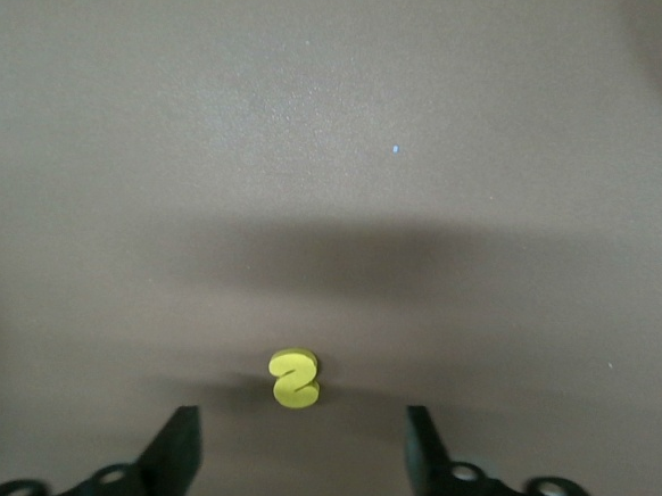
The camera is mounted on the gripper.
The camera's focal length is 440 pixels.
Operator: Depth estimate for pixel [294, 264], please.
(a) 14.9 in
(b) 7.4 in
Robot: (b) 7.4 in
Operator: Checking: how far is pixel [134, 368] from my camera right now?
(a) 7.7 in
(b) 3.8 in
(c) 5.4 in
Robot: (a) 7.7 in
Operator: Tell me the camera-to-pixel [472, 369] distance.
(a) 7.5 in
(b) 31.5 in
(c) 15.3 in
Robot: (a) 7.5 in
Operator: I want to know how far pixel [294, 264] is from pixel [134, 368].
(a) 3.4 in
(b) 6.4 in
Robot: (a) 3.4 in
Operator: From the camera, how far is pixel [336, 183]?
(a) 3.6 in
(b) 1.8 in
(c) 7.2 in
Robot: (c) 7.2 in
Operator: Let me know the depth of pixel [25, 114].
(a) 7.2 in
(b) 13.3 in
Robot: (a) 7.2 in
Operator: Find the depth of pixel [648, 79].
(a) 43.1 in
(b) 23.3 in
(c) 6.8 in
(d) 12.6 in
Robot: (c) 6.8 in
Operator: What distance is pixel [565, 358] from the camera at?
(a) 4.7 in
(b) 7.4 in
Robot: (b) 7.4 in
